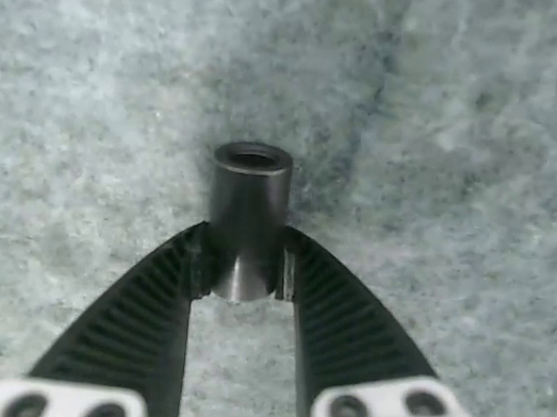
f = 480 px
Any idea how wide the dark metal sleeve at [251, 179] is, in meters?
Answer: ~0.017 meters
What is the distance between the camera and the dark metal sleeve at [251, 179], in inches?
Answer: ~4.0 inches
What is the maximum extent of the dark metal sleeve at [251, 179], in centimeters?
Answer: ~3.8 centimeters
